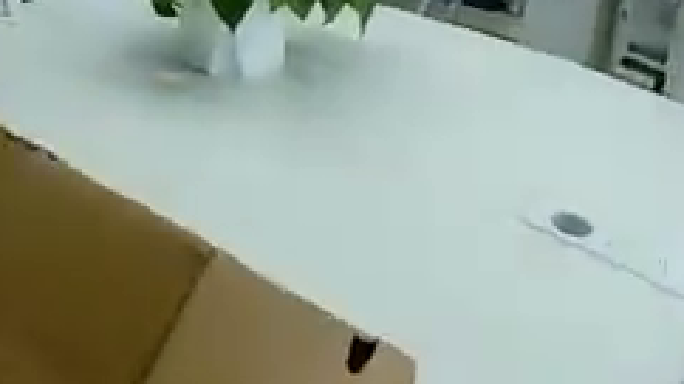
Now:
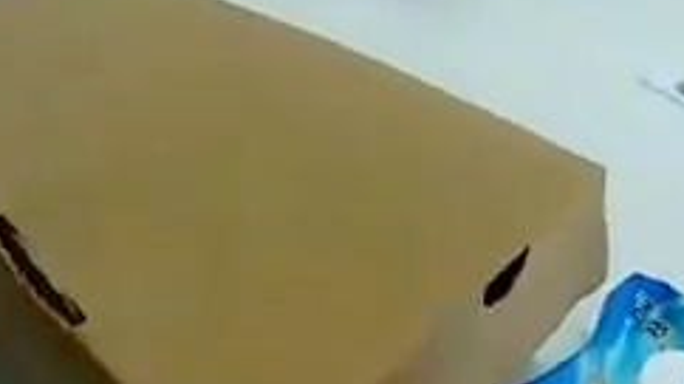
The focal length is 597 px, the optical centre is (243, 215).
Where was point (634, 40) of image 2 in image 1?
[515, 172]
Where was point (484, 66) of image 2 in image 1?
[361, 216]
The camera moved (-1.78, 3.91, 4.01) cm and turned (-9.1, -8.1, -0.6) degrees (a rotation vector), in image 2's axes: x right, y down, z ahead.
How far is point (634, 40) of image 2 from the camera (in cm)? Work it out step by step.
Same point in image 1: (515, 172)
Lens distortion: too large to triangulate
Depth ≈ 44.1 cm
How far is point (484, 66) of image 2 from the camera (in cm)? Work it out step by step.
Same point in image 1: (361, 216)
Lens distortion: too large to triangulate
Depth ≈ 40.2 cm
